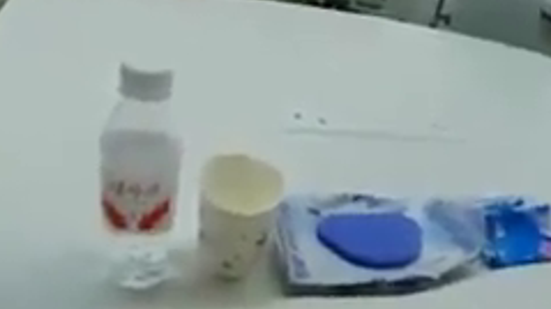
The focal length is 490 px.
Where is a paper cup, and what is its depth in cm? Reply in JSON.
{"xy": [240, 185], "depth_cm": 37.9}
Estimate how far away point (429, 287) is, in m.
0.442
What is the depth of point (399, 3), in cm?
327.9
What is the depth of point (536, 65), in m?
1.309
